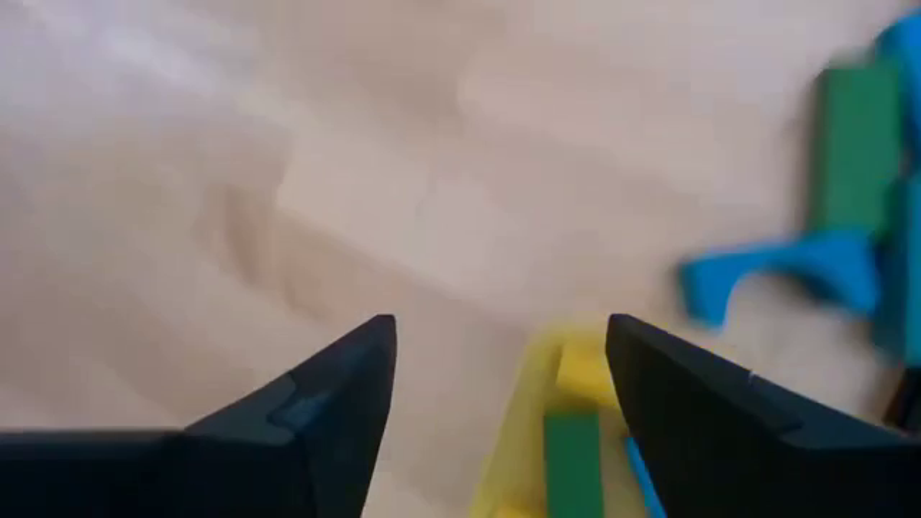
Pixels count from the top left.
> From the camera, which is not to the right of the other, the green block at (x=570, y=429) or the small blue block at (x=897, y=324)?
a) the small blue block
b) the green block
b) the green block
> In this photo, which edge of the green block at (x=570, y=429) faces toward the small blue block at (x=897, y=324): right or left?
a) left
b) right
b) right
